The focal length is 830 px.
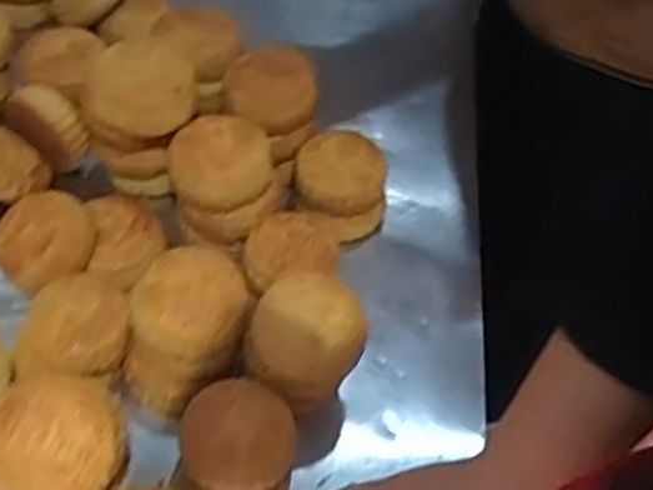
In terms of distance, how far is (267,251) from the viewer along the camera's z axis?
57.4 cm

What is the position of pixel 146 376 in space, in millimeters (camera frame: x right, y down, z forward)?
(-119, 87, 547)

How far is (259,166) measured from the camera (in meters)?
0.591

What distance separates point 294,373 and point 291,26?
0.453m

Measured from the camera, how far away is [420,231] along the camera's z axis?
2.144 feet

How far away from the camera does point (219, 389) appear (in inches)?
19.86

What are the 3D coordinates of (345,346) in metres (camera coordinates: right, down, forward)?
(0.011, 0.062, 0.505)

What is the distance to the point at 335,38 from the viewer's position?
82.2cm

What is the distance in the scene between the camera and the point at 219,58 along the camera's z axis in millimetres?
650

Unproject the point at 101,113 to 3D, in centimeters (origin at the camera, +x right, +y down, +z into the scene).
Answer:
(-15.9, -9.3, 58.2)

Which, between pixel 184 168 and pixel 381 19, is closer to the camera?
pixel 184 168

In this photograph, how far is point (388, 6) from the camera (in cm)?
84.2

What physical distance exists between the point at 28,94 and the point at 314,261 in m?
0.248

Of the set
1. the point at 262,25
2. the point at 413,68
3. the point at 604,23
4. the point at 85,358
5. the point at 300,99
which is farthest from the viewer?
the point at 262,25

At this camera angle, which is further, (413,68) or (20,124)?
(413,68)

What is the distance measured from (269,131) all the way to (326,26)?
24.9cm

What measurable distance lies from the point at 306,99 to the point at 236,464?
0.884ft

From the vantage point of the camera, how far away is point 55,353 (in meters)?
0.518

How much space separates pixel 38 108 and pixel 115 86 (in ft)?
0.235

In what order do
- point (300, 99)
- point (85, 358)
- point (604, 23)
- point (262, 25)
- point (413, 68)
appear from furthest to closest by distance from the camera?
point (262, 25), point (413, 68), point (604, 23), point (300, 99), point (85, 358)

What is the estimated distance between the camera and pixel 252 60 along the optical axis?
627mm

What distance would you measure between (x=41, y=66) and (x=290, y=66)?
207 millimetres

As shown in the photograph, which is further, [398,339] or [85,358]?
[398,339]
